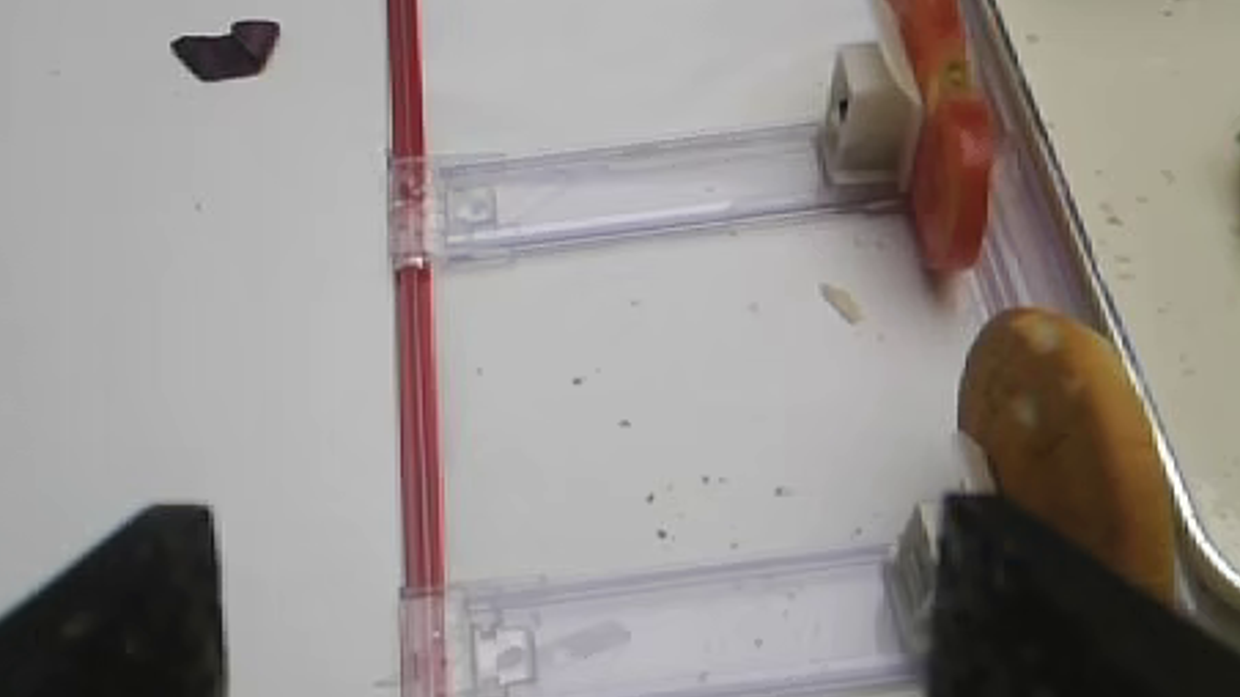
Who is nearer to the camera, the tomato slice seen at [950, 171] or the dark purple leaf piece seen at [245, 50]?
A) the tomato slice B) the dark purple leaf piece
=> A
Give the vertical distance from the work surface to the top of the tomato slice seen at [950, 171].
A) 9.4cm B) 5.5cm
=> B
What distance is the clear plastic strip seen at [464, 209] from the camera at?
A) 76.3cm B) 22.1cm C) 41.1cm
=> C
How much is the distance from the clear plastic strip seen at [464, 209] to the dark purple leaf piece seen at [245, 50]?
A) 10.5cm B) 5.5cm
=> A
